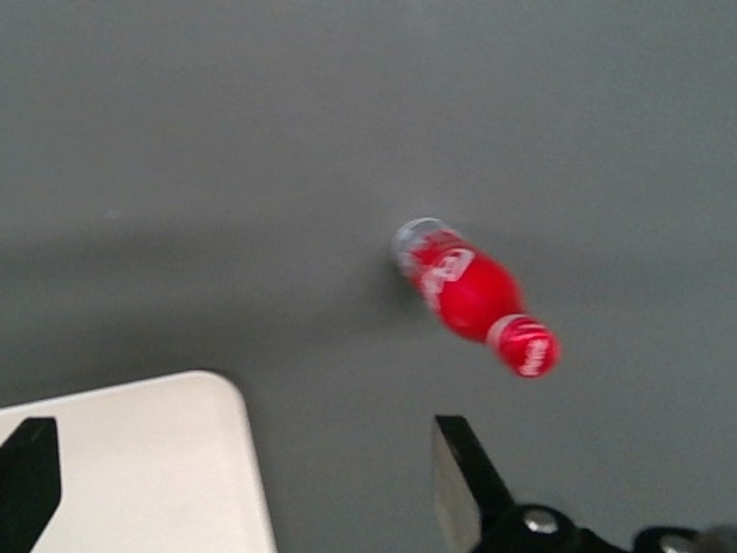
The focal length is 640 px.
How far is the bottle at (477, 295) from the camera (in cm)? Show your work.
True size ≈ 5.0 cm
Edges: (451, 331), (501, 265)
Size in pixels = √((501 − 451)² + (331 − 265)²) = 83 px
Distance from the camera = focal length × true size / size in pixels = 640 × 5.0 / 83 = 38.6 cm
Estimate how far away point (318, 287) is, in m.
0.493
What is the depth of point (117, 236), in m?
0.469
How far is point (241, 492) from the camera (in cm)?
52.5
